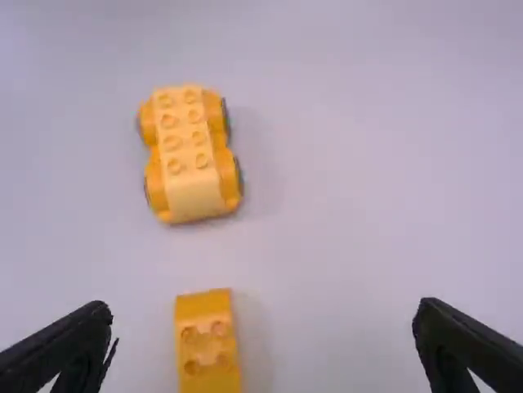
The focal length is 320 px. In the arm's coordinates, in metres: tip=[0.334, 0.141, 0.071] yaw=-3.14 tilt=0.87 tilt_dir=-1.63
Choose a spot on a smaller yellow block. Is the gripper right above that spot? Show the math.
Smaller yellow block: pixel (207, 341)
Spot straight below the gripper: (252, 331)
Offset right in the picture ≈ -0.024 m
Offset up in the picture ≈ -0.006 m
Picture right, in the arm's axes = (cos(yaw), sin(yaw)) = (cos(-3.14), sin(-3.14)) = (-1.000, -0.002)
Picture up, in the arm's axes = (-sin(yaw), cos(yaw)) = (0.002, -1.000)
Move = offset right × picture right + offset up × picture up = -0.024 × (-1.000, -0.002) + (-0.006) × (0.002, -1.000) = (0.024, 0.006) m
Target = tip + move = (0.334, 0.141) + (0.024, 0.006) = (0.358, 0.147) m
Length of the move = √(0.024² + 0.006²) = 0.025 m
Lined up (within 0.02 m)? 0.025 ≥ 0.02, so no
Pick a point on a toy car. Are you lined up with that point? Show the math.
Toy car: pixel (189, 151)
Spot straight below the gripper: (252, 331)
Offset right in the picture ≈ -0.041 m
Offset up in the picture ≈ 0.102 m
Picture right, in the arm's axes = (cos(yaw), sin(yaw)) = (cos(-3.14), sin(-3.14)) = (-1.000, -0.002)
Picture up, in the arm's axes = (-sin(yaw), cos(yaw)) = (0.002, -1.000)
Move = offset right × picture right + offset up × picture up = -0.041 × (-1.000, -0.002) + 0.102 × (0.002, -1.000) = (0.041, -0.102) m
Target = tip + move = (0.334, 0.141) + (0.041, -0.102) = (0.375, 0.039) m
Length of the move = √(0.041² + (-0.102)²) = 0.110 m
Lined up (within 0.02 m)? 0.110 ≥ 0.02, so no
